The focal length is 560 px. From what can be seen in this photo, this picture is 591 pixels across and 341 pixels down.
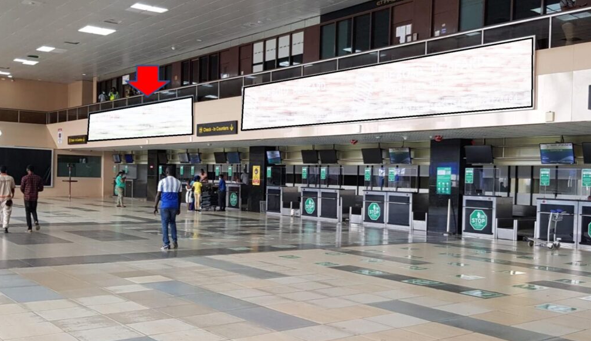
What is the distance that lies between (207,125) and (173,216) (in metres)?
12.5

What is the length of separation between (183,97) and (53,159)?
1568 cm

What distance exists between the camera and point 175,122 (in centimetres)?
2505

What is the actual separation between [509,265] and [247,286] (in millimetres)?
5442

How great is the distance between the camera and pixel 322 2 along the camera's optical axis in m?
19.4

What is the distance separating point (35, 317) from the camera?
5.66 meters

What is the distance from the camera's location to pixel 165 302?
21.4ft

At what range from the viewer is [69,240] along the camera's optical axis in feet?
40.1

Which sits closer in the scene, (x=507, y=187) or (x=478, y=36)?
(x=478, y=36)

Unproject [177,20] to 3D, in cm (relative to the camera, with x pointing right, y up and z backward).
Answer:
(-457, 584, -2184)

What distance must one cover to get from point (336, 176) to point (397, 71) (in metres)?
7.58

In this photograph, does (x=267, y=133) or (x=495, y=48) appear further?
(x=267, y=133)

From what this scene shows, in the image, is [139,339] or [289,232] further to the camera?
[289,232]

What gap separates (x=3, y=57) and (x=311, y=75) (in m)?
20.0

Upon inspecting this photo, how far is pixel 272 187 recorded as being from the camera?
2300 cm

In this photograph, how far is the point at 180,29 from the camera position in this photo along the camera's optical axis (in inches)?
915

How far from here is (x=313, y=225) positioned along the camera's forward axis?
18042mm

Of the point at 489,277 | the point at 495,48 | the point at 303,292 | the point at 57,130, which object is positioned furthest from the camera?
the point at 57,130

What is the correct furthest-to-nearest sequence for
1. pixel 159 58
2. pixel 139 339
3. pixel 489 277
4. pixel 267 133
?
pixel 159 58 → pixel 267 133 → pixel 489 277 → pixel 139 339

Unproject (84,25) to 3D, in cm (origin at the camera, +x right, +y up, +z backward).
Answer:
(-852, 585, -2266)

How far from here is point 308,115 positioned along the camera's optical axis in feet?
60.2

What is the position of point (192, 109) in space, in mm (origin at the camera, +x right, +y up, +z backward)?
(-4422, 2633, -24143)

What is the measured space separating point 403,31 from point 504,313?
43.8 ft
